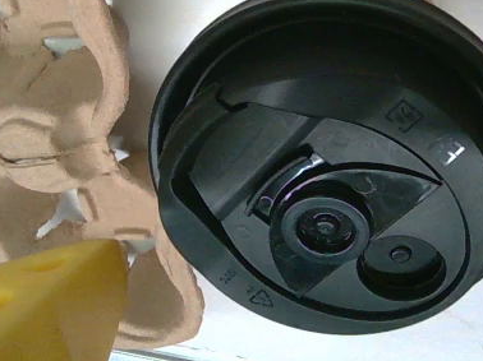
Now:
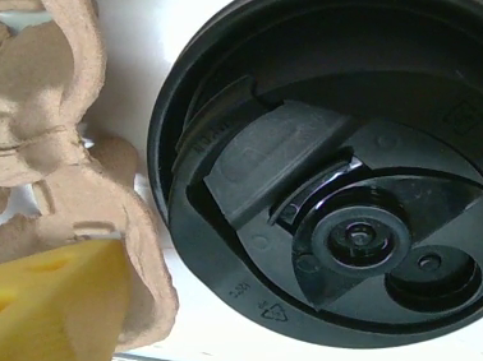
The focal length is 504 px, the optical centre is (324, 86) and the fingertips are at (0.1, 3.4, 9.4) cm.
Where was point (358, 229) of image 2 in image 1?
[323, 219]
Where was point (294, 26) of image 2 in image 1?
[260, 40]
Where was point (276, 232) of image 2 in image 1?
[254, 223]
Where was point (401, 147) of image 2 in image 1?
[355, 144]
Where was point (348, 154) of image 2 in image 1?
[308, 151]
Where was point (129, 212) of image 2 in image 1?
[155, 216]
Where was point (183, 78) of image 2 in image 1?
[172, 87]
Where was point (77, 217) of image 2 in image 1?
[117, 223]
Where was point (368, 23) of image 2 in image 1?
[321, 35]
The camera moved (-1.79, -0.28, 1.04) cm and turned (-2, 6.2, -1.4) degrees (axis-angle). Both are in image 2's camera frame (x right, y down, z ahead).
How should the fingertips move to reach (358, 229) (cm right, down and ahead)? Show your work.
Same point in image 1: (323, 219)
Lens distortion: small
With the camera's turn undone = (323, 219) rotated by (2, -6.2, 1.4) degrees = (265, 200)
Shift in x = 265 - 358 = -93 px
Pixels from centre = 265 - 324 = -59 px
Depth = (focal length · move right - pixels from centre · move ahead) / shift = (504 · (-1.79) - (-59) · 1.04) / (-93) = (-902.16 - (-61.36)) / (-93) = -840.8 / (-93) = 9.0 cm
Right of the camera = (x - centre x) · depth / focal length = (358 - 324) · 9.0 / 504 = 0.6 cm
Down from the camera = (y - centre y) · depth / focal length = (229 - 86) · 9.0 / 504 = 2.6 cm
From the fingertips = (right, down, depth) - fingertips = (0.6, 2.6, 9.0) - (0.1, 3.4, 9.4) = (0.5, -0.8, -0.4) cm
Between the fingers? yes
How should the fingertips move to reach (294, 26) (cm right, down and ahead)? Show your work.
Same point in image 1: (260, 40)
Lens distortion: small
With the camera's turn undone = (260, 40) rotated by (2, -6.2, 1.4) degrees = (205, 19)
Shift in x = 205 - 294 = -89 px
Pixels from centre = 205 - 324 = -119 px
Depth = (focal length · move right - pixels from centre · move ahead) / shift = (504 · (-1.79) - (-119) · 1.04) / (-89) = (-902.16 - (-123.76)) / (-89) = -778.4 / (-89) = 8.7 cm
Right of the camera = (x - centre x) · depth / focal length = (294 - 324) · 8.7 / 504 = -0.5 cm
Down from the camera = (y - centre y) · depth / focal length = (26 - 86) · 8.7 / 504 = -1.0 cm
From the fingertips = (right, down, depth) - fingertips = (-0.5, -1.0, 8.7) - (0.1, 3.4, 9.4) = (-0.6, -4.4, -0.7) cm
Between the fingers? no
